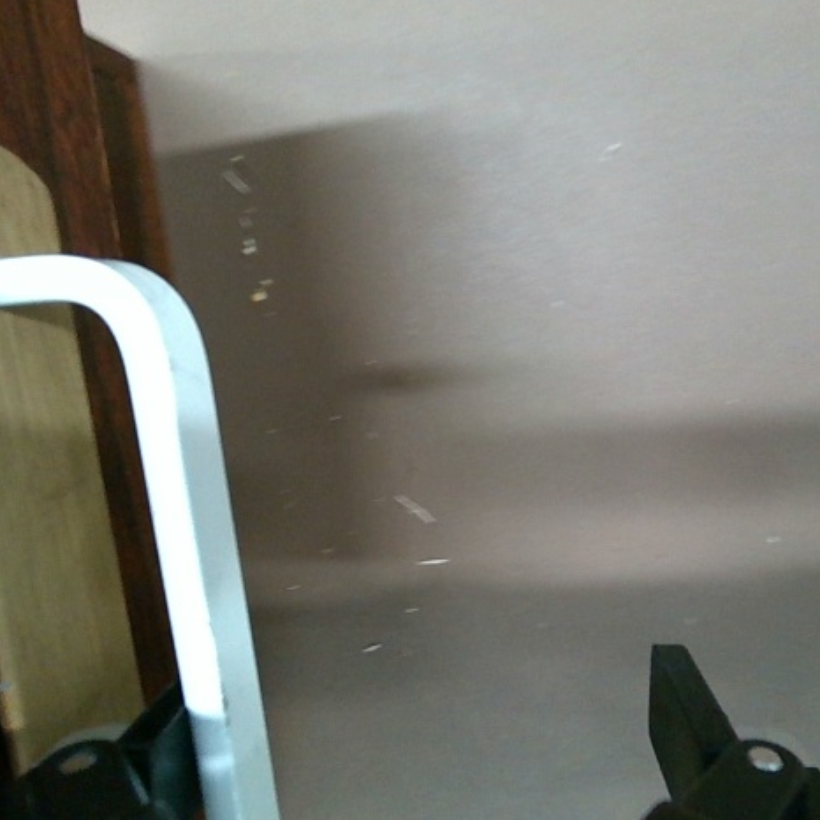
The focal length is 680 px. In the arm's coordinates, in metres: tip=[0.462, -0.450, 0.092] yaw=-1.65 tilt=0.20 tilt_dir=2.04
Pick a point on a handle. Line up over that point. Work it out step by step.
Handle: pixel (192, 555)
Spot straight below the gripper: (515, 514)
Offset right in the image ≈ -0.030 m
Offset up in the image ≈ 0.049 m (as if seen from straight overhead; perspective puts the point's pixel below the landing spot)
Image right, in the arm's axes = (cos(yaw), sin(yaw)) = (cos(-1.65), sin(-1.65)) = (-0.079, -0.997)
Image up, in the arm's axes = (-sin(yaw), cos(yaw)) = (0.997, -0.079)
Move = offset right × image right + offset up × image up = -0.030 × (-0.079, -0.997) + 0.049 × (0.997, -0.079) = (0.051, 0.026) m
Target = tip + move = (0.462, -0.450) + (0.051, 0.026) = (0.513, -0.424) m
Length of the move = √(0.051² + 0.026²) = 0.057 m
Lined up already (within 0.02 m)? 0.057 ≥ 0.02, so no
